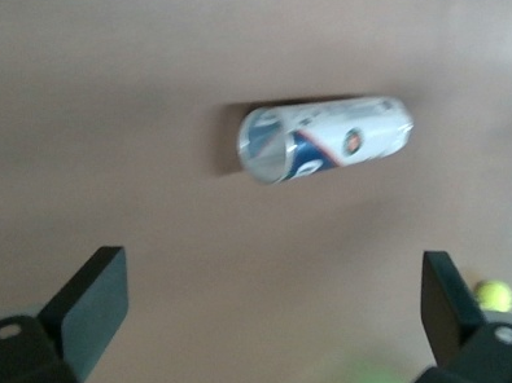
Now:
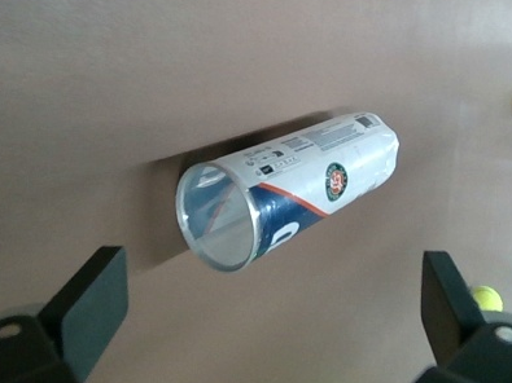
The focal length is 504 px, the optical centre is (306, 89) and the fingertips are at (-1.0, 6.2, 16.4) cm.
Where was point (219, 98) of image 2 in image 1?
[280, 70]
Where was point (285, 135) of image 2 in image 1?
[325, 102]
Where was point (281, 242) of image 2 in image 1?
[305, 173]
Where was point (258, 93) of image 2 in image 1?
[309, 70]
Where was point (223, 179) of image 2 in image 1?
[275, 122]
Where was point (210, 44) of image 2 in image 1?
[277, 29]
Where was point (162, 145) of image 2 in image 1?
[236, 95]
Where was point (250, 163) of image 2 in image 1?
[295, 115]
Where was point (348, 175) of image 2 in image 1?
[362, 140]
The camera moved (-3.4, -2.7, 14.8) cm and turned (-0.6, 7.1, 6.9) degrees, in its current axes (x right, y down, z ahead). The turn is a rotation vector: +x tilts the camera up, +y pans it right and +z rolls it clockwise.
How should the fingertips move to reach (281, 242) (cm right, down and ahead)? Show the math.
In image 1: (305, 173)
Lens distortion: small
With the camera's turn undone = (305, 173) rotated by (0.6, -7.1, -6.9) degrees = (252, 171)
Parallax in y = 171 - 242 = -71 px
Pixels from centre = 171 - 89 = 82 px
Depth = (focal length × move down - pixels from centre × move ahead) / parallax = (504 × (-2.7) - 82 × 14.8) / (-71) = (-1360.8 - 1213.6) / (-71) = -2574.4 / (-71) = 36.3 cm
Right of the camera = (x - centre x) × depth / focal length = (281 - 306) × 36.3 / 504 = -1.8 cm
Down from the camera = (y - centre y) × depth / focal length = (242 - 89) × 36.3 / 504 = 11.0 cm
Offset = (right, down, depth) - fingertips = (-1.8, 11.0, 36.3) - (-1.0, 6.2, 16.4) = (-0.8, 4.8, 19.9) cm
Is that point where the fingertips would close? no
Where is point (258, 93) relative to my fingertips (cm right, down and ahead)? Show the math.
In image 1: (309, 70)
Lens distortion: small
With the camera's turn undone = (309, 70) rotated by (0.6, -7.1, -6.9) degrees = (244, 68)
Parallax in y = 68 - 93 = -25 px
Pixels from centre = 68 - 89 = -21 px
Depth = (focal length × move down - pixels from centre × move ahead) / parallax = (504 × (-2.7) - (-21) × 14.8) / (-25) = (-1360.8 - (-310.8)) / (-25) = -1050 / (-25) = 42.0 cm
Right of the camera = (x - centre x) × depth / focal length = (258 - 306) × 42.0 / 504 = -4.0 cm
Down from the camera = (y - centre y) × depth / focal length = (93 - 89) × 42.0 / 504 = 0.3 cm
Offset = (right, down, depth) - fingertips = (-4.0, 0.3, 42.0) - (-1.0, 6.2, 16.4) = (-3.0, -5.9, 25.6) cm
Is that point where the fingertips would close? no
